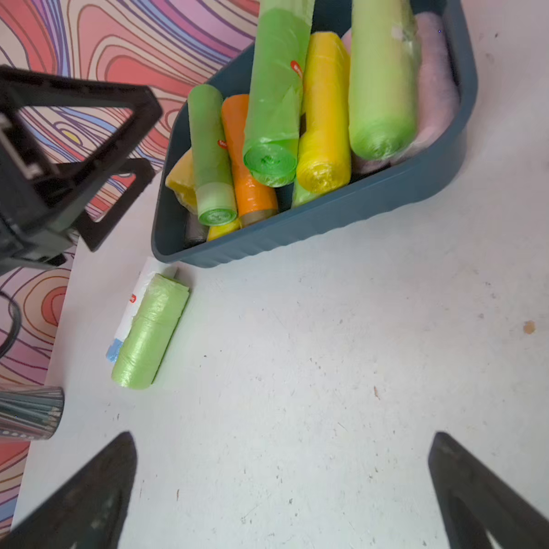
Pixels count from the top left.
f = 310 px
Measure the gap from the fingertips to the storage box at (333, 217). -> 208 millimetres
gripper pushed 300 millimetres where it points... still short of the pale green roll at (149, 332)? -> Nope
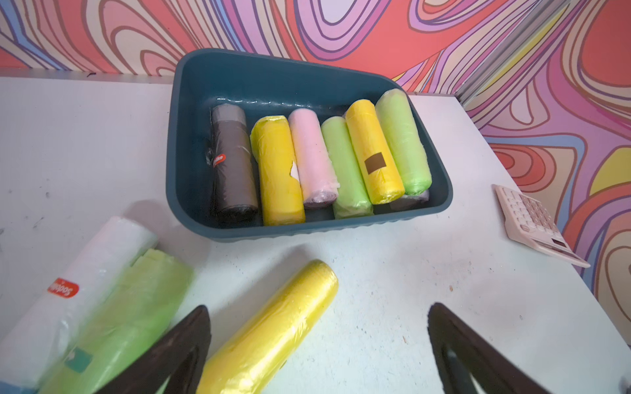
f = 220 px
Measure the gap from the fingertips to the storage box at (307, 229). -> 124 millimetres
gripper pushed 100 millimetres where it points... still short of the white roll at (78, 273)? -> Nope
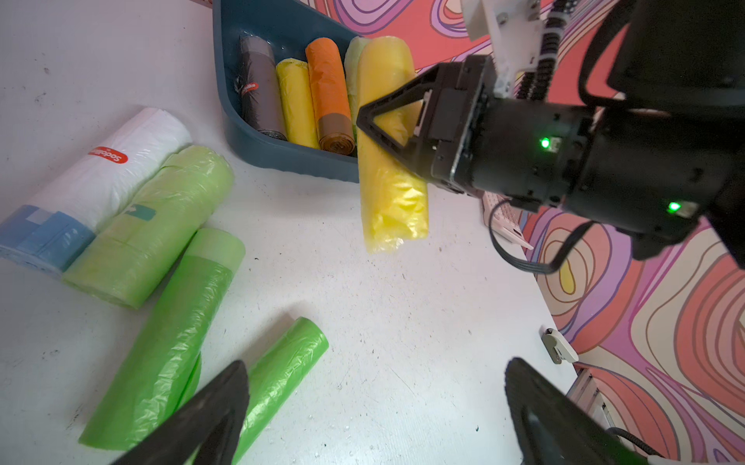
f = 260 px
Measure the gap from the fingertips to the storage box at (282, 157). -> 250 millimetres
